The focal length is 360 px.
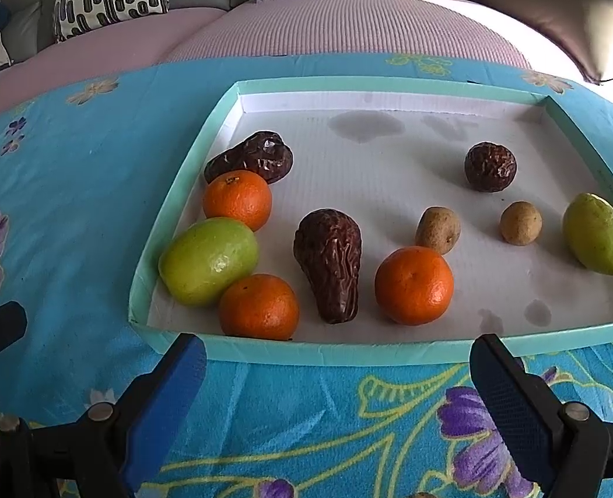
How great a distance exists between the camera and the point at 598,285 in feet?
0.53

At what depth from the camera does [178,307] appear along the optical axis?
179 millimetres

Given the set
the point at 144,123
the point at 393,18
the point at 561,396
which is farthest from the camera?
the point at 393,18

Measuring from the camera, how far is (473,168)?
0.670 ft

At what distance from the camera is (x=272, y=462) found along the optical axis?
127 mm

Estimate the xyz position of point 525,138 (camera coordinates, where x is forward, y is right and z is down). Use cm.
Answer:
(25.8, 19.0, -9.6)

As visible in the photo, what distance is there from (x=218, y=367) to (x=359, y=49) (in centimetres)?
44.1

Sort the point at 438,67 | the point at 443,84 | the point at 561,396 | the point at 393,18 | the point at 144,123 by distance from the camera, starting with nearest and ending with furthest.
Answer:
the point at 561,396 → the point at 443,84 → the point at 144,123 → the point at 438,67 → the point at 393,18

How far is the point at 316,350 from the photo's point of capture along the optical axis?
5.35 inches

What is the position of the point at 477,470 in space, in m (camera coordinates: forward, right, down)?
(0.115, 0.068, 0.093)

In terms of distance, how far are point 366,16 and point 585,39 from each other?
394 millimetres

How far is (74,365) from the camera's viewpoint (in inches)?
6.28

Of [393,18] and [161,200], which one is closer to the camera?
[161,200]

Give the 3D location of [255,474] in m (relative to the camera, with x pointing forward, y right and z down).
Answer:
(0.124, -0.023, 0.092)

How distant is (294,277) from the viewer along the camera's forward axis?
186 millimetres

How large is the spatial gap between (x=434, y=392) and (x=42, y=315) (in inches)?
9.02

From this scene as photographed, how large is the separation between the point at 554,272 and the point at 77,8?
1.16 metres

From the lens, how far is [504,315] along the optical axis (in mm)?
161

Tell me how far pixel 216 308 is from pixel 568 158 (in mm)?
289

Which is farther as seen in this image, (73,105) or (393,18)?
(393,18)

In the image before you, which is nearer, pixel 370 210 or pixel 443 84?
pixel 370 210

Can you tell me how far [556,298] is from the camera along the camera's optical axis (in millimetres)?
162

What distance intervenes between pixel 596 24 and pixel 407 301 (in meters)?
0.65
